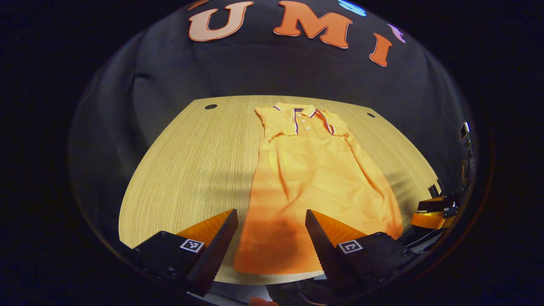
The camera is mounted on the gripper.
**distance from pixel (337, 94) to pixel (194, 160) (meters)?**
0.770

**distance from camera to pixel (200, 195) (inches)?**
9.2

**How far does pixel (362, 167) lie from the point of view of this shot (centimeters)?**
29.1

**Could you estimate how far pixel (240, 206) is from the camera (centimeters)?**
22.4

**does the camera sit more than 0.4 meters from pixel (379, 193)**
No.

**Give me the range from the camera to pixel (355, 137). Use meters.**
0.407

